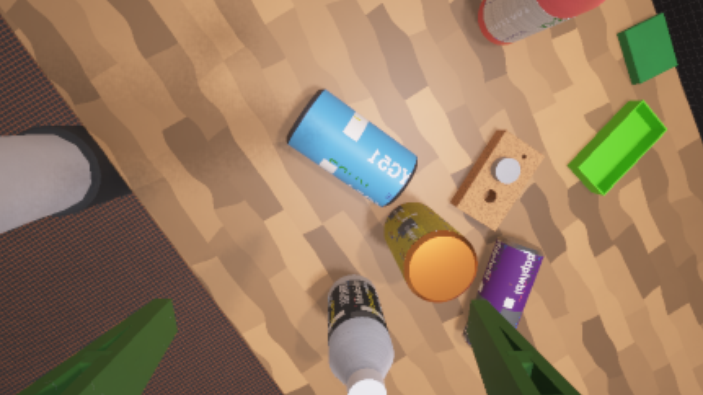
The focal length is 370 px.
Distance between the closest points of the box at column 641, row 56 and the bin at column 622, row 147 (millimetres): 18 mm
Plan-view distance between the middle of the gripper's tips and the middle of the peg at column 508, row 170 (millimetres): 193 mm
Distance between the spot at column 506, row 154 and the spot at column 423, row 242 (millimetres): 165 mm
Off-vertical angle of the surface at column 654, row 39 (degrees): 90 deg
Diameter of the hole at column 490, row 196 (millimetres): 16 mm
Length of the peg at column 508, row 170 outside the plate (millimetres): 13 mm
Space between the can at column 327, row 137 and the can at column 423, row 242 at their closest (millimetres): 19 mm
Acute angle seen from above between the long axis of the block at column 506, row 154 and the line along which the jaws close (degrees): 59 deg
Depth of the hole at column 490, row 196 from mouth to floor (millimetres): 21 mm
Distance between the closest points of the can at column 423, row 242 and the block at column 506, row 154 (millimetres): 21 mm
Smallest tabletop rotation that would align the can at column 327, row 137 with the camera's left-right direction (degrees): 35 deg
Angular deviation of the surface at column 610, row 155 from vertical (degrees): 89 deg
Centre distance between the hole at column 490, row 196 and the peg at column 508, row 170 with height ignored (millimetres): 33 mm
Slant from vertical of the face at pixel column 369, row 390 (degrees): 90 deg
